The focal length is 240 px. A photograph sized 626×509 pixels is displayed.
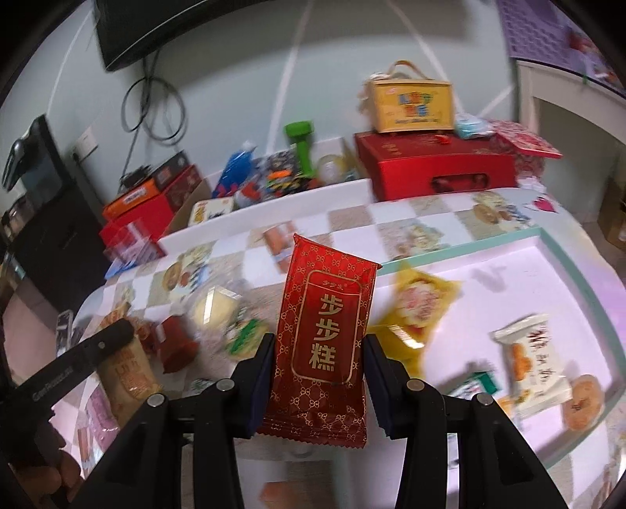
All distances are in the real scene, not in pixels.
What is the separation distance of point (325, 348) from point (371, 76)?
1.972 feet

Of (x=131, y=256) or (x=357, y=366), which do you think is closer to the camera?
(x=357, y=366)

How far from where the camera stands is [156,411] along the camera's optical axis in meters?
0.056

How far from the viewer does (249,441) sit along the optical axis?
0.550ft

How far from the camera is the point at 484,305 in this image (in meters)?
0.198

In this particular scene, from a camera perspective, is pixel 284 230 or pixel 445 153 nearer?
pixel 284 230

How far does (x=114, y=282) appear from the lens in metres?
0.368

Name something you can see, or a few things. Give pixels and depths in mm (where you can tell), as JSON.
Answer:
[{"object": "white packet", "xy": [532, 364]}, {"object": "yellow packet", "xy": [419, 302], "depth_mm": 172}, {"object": "round biscuit", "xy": [583, 401]}, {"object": "green-and-white packet", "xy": [247, 337], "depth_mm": 221}]

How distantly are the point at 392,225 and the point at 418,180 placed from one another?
162 mm

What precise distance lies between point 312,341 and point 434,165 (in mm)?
422

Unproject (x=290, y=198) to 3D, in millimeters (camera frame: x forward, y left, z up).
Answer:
(368, 42, 123)

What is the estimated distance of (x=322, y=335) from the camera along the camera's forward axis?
0.376 feet

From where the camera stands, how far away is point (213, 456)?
1.73 inches

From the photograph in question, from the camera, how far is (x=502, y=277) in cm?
21.0

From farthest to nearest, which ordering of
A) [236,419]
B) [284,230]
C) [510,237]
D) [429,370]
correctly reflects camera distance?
[284,230]
[510,237]
[429,370]
[236,419]

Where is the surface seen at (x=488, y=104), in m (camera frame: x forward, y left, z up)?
(0.449, -0.525, 0.525)

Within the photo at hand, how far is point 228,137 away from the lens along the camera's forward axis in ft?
1.811

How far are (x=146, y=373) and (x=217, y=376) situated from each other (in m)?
0.092
